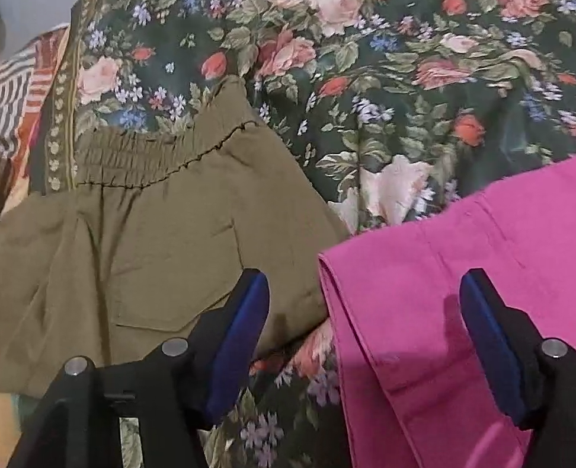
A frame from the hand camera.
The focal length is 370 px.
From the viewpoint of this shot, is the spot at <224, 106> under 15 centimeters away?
no
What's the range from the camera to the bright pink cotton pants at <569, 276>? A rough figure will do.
I'd say 13 centimeters.
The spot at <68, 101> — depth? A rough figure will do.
31 centimeters.
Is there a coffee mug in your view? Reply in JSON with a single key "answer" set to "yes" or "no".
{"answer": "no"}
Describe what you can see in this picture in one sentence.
An olive-brown garment with a gathered elastic waist and a bright pink piece of clothing lie on a dark floral fabric, with my two black gripper fingers in the foreground.
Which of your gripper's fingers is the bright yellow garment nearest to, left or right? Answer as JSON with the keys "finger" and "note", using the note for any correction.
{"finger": "right", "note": "The bright garment by the right finger is pink, not yellow."}
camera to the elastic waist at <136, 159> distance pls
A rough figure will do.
Maybe 28 centimeters.
